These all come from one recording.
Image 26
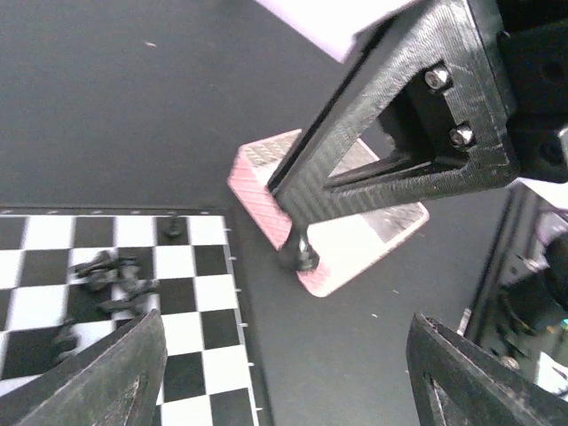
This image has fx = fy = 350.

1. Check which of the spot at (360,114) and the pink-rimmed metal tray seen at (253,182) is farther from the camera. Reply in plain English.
Of the spot at (360,114) and the pink-rimmed metal tray seen at (253,182), the camera is farther from the pink-rimmed metal tray seen at (253,182).
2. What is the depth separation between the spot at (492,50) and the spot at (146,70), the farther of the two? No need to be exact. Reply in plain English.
With the spot at (492,50) set to zero depth, the spot at (146,70) sits at 36 cm.
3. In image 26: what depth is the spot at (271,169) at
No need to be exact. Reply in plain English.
The distance from the camera to the spot at (271,169) comes out to 42 cm.
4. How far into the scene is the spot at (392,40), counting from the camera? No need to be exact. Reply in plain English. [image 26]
The spot at (392,40) sits 10 cm from the camera.
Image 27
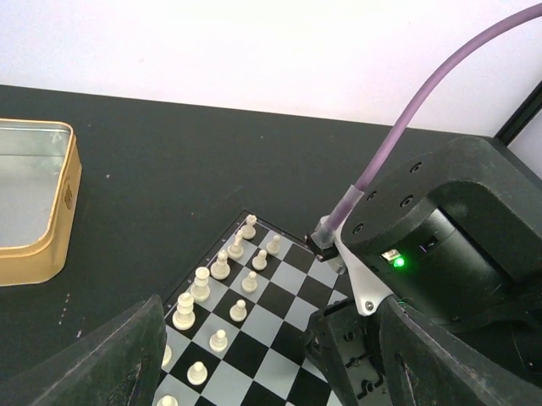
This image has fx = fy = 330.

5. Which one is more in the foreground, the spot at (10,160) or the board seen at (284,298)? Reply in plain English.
Comparing the spot at (10,160) with the board seen at (284,298), the nearer to the camera is the board seen at (284,298).
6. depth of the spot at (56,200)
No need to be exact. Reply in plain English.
Along the camera's viewing axis, the spot at (56,200) is 31 cm out.
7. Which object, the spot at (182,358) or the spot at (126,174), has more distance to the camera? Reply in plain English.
Depth comparison of the spot at (182,358) and the spot at (126,174): the farther is the spot at (126,174).
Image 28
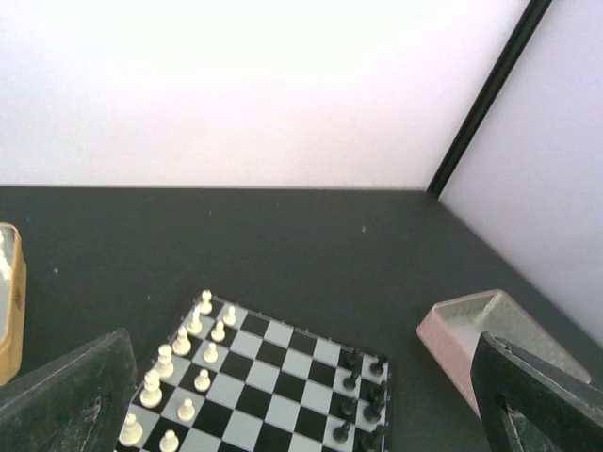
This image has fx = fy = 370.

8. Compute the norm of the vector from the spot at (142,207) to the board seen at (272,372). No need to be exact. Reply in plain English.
From the spot at (142,207) to the board seen at (272,372) it is 36 cm.
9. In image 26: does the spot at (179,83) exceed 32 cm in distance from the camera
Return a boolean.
True
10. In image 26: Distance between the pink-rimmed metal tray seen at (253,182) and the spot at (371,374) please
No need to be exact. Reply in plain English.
The distance from the pink-rimmed metal tray seen at (253,182) to the spot at (371,374) is 22 cm.
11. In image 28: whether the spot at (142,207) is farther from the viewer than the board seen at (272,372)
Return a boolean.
True
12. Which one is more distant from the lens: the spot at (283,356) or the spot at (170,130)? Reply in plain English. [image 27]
Checking the spot at (283,356) against the spot at (170,130), the farther from the camera turns out to be the spot at (170,130).
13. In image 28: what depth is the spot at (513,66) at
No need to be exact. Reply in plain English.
From where the picture was taken, the spot at (513,66) is about 82 cm away.
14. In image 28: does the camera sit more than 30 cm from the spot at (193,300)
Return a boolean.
True
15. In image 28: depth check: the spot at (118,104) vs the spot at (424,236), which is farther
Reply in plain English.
Comparing the spot at (118,104) with the spot at (424,236), the object at greater depth is the spot at (424,236).
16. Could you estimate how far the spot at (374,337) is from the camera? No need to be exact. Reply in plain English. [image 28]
In camera coordinates, the spot at (374,337) has a depth of 52 cm.
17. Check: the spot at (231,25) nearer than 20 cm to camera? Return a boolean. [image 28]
False
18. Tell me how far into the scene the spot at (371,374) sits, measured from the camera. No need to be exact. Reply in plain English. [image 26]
The camera is separated from the spot at (371,374) by 32 cm.
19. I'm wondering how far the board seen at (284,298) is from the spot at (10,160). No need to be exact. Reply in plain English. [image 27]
A straight line from the spot at (10,160) to the board seen at (284,298) would be 38 cm long.
